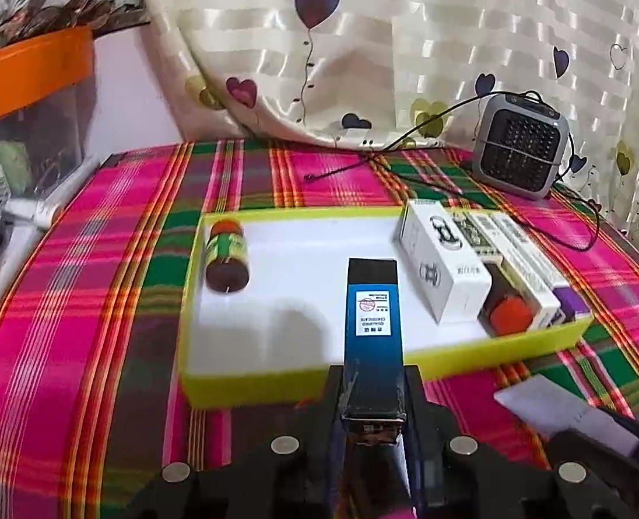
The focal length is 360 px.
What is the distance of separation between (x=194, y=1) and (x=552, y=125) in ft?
1.595

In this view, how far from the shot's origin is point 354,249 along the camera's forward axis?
29.9cm

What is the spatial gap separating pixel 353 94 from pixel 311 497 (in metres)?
0.478

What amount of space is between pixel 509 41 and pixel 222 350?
556 millimetres

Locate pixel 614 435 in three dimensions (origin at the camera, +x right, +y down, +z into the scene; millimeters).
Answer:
(111, 67, 89)

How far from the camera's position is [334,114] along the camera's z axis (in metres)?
0.480

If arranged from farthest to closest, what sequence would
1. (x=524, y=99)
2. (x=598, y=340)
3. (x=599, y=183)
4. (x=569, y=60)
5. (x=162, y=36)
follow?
(x=599, y=183) → (x=569, y=60) → (x=524, y=99) → (x=162, y=36) → (x=598, y=340)

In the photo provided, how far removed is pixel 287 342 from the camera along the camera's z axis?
0.725 feet

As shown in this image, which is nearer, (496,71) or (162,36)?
(162,36)

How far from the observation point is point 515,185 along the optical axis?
422mm

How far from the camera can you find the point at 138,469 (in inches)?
5.85

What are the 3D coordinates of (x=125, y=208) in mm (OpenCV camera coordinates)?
(-216, -58, 352)

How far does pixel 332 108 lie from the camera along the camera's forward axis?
0.467 metres

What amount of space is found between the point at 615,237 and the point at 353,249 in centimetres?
39.9

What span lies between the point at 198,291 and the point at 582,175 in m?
0.776

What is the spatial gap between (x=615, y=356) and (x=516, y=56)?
1.518 ft

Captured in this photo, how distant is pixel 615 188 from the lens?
60.3 cm

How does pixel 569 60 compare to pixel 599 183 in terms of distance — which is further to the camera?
pixel 599 183

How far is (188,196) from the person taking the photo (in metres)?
0.372

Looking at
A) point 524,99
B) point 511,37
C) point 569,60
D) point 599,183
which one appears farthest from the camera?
point 599,183

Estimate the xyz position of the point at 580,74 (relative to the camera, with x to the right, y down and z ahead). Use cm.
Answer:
(45.7, -35.6, 46.0)

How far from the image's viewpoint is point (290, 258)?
0.286 m

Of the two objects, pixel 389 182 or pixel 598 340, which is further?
pixel 389 182
